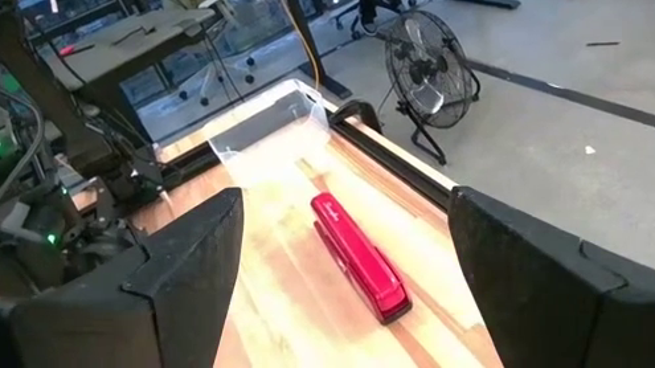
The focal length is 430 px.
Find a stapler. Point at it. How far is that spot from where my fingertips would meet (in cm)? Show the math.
Where the fingertips would meet: pixel (353, 203), depth ≈ 10.9 cm
Stapler: pixel (364, 264), depth ≈ 43.9 cm
Ahead = object depth - fingertip depth = 43.9 - 10.9 = 33.0 cm
Right of the fingertips ≈ 4.4 cm
Down from the fingertips ≈ 11.9 cm
Straight-line distance = sqrt(ahead^2 + right^2 + down^2) = sqrt(33.0^2 + 4.4^2 + 11.9^2) = 35.4 cm
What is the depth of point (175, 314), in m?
0.065
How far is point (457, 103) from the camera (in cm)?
205.4
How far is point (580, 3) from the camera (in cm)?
274.0
